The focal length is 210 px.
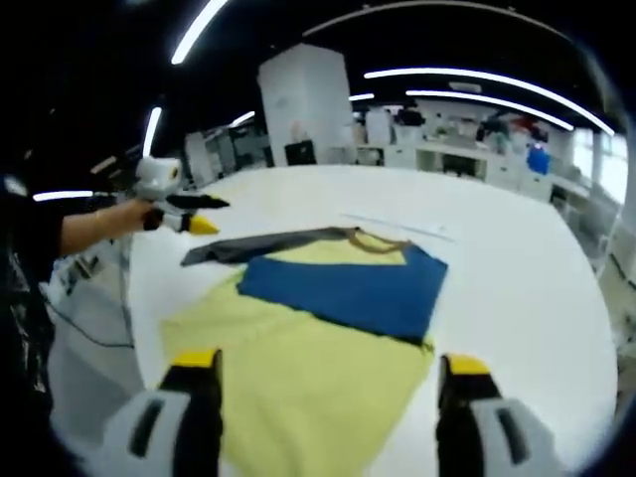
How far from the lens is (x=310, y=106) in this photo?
2305 millimetres

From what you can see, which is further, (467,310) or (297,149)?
(297,149)

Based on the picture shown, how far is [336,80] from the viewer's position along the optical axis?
2424 millimetres

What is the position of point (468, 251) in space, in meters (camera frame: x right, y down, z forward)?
(0.276, -0.011, 0.338)

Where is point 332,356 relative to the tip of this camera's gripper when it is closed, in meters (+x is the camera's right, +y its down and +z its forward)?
(-0.005, 0.057, 0.092)

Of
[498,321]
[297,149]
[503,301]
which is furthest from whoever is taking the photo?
[297,149]

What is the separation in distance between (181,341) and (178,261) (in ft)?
1.022

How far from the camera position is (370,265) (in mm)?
341

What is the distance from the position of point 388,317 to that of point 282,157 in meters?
3.278

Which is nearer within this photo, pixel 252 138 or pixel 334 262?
pixel 334 262

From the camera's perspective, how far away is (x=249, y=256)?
1.410 feet

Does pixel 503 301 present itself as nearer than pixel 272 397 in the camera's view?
No

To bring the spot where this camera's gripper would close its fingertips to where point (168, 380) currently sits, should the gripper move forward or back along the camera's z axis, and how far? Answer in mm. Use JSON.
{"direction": "back", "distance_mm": 66}

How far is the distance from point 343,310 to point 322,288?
0.055 metres

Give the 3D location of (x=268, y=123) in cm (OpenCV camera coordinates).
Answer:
(-92.8, -214.7, 274.7)

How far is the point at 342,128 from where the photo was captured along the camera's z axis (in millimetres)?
2388

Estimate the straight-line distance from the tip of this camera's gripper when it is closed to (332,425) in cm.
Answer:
10.6

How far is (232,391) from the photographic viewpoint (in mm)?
188

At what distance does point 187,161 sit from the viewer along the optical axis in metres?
4.162

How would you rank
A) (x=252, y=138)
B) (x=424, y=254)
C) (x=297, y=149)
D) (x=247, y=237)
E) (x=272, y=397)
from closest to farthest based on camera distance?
1. (x=272, y=397)
2. (x=424, y=254)
3. (x=247, y=237)
4. (x=297, y=149)
5. (x=252, y=138)

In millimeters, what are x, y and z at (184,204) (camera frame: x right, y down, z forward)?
(-274, -103, 324)

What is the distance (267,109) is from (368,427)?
3.642 metres

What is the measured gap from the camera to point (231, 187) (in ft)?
3.948

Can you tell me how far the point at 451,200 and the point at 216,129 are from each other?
613.2cm

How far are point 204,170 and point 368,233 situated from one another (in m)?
5.829

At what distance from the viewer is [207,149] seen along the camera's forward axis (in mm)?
4434

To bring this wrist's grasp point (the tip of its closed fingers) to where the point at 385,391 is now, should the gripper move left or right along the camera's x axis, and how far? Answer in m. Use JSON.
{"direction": "right", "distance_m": 0.047}
